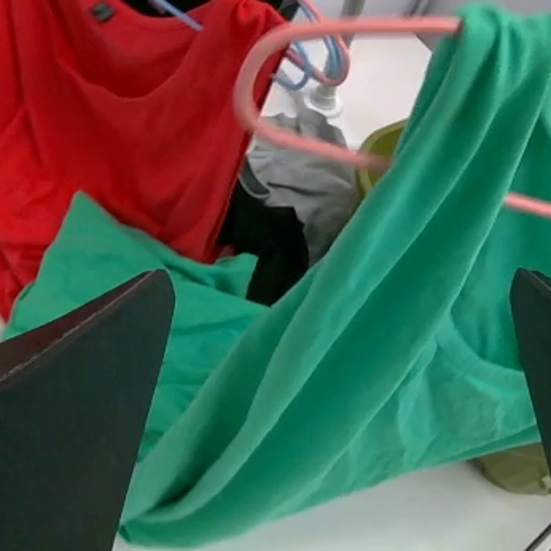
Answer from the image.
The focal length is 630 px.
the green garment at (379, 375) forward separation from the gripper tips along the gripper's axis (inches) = 1.0
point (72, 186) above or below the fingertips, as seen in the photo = above
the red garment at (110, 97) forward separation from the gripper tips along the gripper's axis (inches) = 12.6
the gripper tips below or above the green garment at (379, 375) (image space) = above
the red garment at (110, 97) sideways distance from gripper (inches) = left by 7.7
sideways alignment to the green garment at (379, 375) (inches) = right by 0.6
